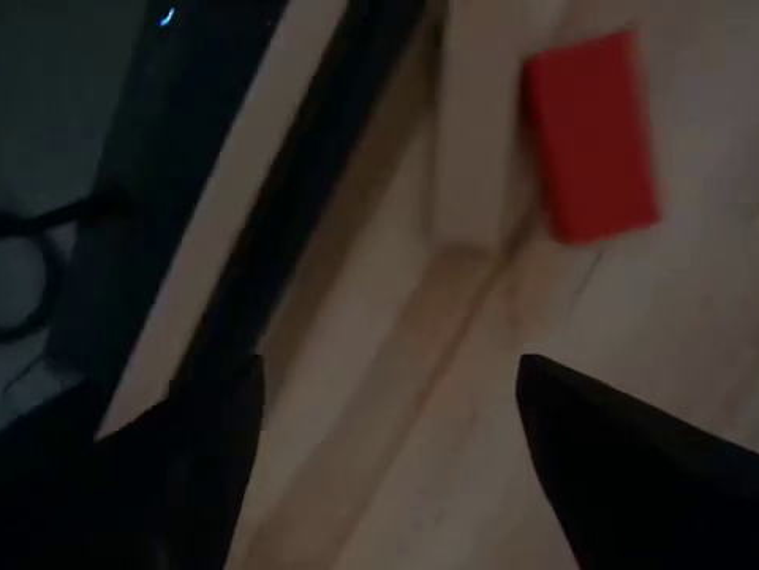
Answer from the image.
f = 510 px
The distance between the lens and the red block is 15.2 cm.
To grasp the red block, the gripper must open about 3.1 cm.
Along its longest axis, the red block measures 5.8 cm.
